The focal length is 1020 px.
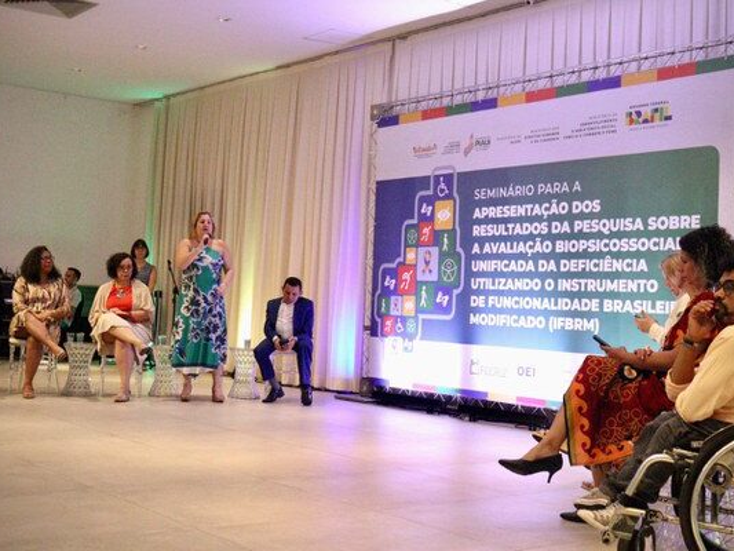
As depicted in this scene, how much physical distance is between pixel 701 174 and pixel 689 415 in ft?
11.7

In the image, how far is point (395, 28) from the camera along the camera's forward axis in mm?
8864

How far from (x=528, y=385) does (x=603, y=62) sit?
230cm

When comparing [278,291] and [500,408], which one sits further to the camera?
[278,291]

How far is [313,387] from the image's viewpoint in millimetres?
9854

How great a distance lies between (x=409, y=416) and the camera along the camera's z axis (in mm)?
7765

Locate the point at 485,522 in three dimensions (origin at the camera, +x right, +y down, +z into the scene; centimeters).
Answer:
(45, 94, 390)

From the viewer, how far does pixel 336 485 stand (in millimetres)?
4573

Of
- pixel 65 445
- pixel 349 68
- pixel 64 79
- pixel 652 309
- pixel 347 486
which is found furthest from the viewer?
pixel 64 79

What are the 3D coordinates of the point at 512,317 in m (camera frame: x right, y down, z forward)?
(1.06, 0.31, 7.44)

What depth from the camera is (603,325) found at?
22.1 feet

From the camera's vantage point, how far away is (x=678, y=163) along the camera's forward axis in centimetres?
640

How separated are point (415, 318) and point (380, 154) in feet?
4.98

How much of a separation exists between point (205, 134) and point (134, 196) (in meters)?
1.90

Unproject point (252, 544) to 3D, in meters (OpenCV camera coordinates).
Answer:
(-0.37, 0.88, 3.35)

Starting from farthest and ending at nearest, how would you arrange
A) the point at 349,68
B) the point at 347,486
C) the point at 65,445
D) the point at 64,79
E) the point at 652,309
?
1. the point at 64,79
2. the point at 349,68
3. the point at 652,309
4. the point at 65,445
5. the point at 347,486

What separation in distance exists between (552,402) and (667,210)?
5.01 feet

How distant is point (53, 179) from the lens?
12794mm

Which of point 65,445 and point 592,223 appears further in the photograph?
point 592,223

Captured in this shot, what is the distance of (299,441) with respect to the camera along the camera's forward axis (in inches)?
236

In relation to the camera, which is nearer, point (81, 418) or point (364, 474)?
point (364, 474)

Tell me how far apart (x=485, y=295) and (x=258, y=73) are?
181 inches

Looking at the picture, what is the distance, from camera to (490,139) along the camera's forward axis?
7.79 metres
